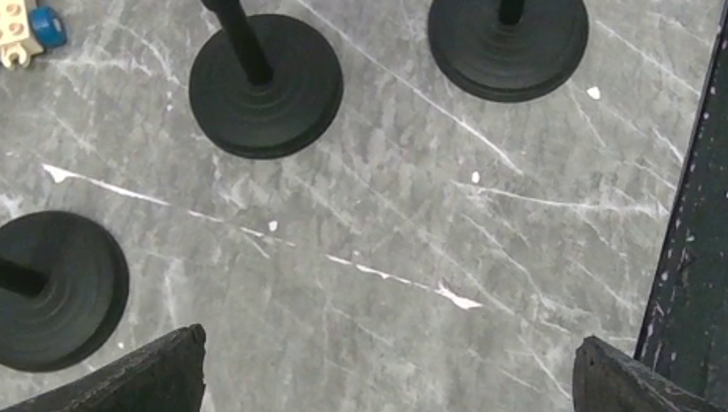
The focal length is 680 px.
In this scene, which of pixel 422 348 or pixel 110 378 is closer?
pixel 110 378

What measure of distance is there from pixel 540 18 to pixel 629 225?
16.1 cm

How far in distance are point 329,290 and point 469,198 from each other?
11.4 centimetres

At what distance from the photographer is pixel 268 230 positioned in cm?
47.3

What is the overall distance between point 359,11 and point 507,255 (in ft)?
0.707

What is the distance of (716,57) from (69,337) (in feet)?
1.604

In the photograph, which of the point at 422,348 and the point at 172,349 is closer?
the point at 172,349

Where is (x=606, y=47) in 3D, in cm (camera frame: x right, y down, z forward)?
(17.6, -11.4, 49.1)

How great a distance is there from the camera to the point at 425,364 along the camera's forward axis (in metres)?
0.431

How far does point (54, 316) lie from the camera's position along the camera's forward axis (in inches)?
17.89

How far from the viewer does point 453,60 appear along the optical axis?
485 mm

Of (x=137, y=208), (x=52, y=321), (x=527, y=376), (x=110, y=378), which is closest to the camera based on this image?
(x=110, y=378)

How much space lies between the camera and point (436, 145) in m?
0.481

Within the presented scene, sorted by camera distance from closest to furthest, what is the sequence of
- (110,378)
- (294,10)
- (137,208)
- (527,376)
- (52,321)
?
1. (110,378)
2. (527,376)
3. (52,321)
4. (137,208)
5. (294,10)

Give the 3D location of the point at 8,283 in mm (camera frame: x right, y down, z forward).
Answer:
(-218, 49, 430)

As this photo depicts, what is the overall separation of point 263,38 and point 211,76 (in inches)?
1.81

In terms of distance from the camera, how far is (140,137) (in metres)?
0.508

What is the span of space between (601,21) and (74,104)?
39.1 cm

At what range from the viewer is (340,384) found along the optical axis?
433 millimetres

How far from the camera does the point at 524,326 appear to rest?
17.02 inches

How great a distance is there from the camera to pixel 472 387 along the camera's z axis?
1.388 feet

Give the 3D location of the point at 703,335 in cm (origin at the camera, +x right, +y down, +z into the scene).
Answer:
(21.9, 8.3, 41.5)

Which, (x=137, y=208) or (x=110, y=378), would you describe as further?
(x=137, y=208)
